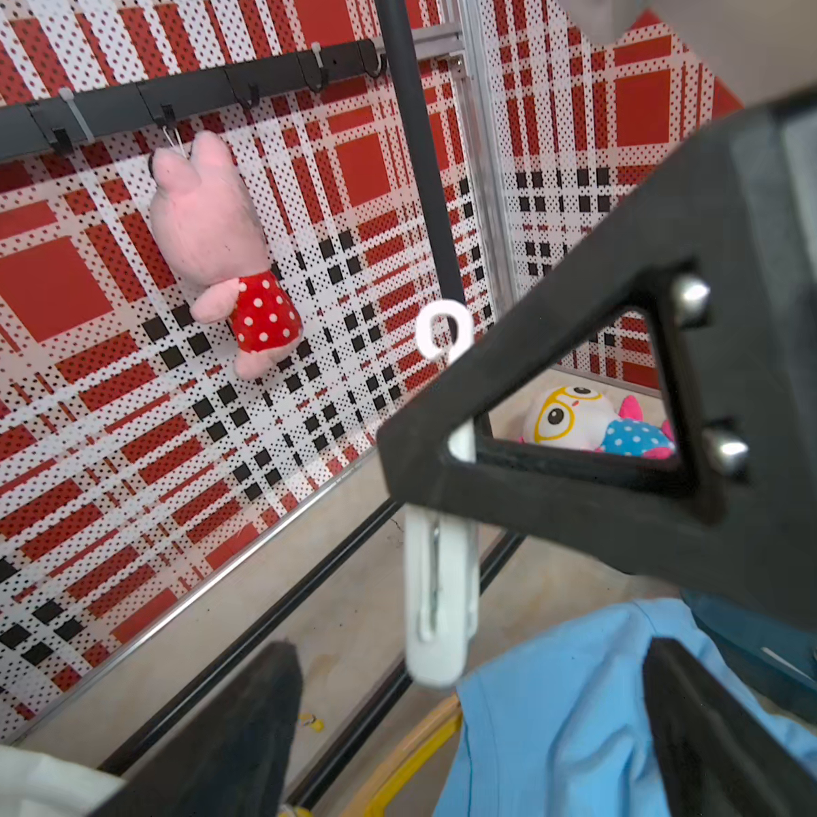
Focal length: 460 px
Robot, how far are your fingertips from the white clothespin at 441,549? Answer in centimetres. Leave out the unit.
2.3

